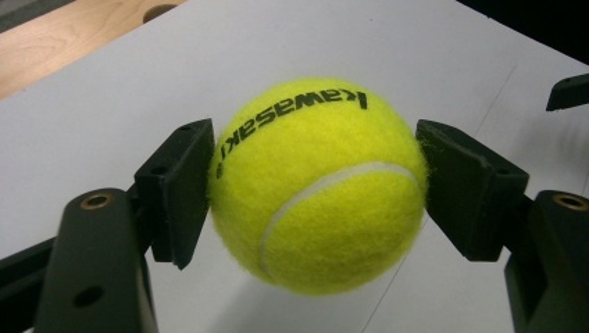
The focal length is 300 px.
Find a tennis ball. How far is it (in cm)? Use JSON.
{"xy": [317, 172], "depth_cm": 7.7}
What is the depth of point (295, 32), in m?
0.30
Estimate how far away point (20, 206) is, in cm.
18.9
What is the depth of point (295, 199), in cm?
7.8
